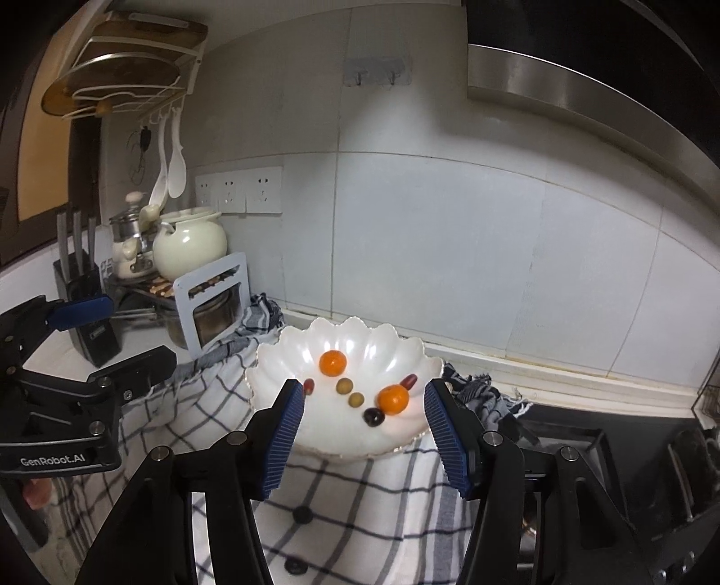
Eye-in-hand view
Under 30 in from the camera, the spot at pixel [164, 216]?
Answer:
yes
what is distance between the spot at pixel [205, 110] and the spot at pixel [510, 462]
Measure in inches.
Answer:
28.6 in
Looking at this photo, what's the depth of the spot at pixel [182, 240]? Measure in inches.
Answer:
15.8 in
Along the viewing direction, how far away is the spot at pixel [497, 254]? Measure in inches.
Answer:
15.5 in
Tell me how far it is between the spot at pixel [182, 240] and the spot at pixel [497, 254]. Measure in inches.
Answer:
20.9 in
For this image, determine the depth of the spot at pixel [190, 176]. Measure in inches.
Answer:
20.1 in
